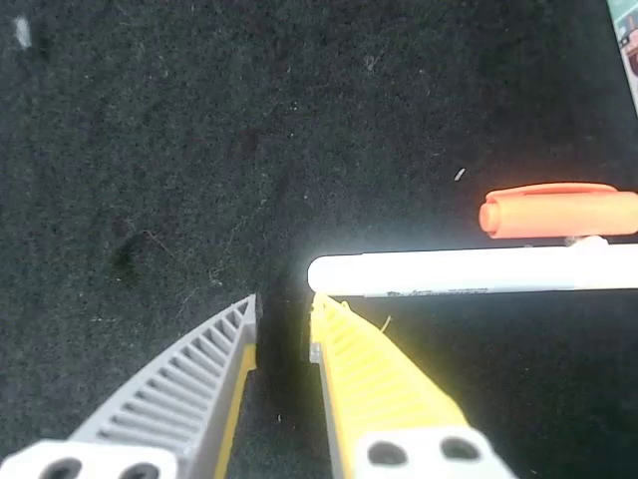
the orange marker @ [558, 212] vs pixel [170, 304], which is further away
pixel [170, 304]
i need the depth for the white pen @ [469, 272]
0.149 m
Distance from the orange marker @ [558, 212] to the white pen @ [469, 272]?
0.032 m
For this image, determine the depth of pixel [507, 106].
0.172 m
What's the depth to pixel [532, 112]?
0.170 m
How far does pixel [134, 156] lie from the point of view of this shot?
0.180 m
What's the camera depth reading for pixel [521, 59]?
0.175 m
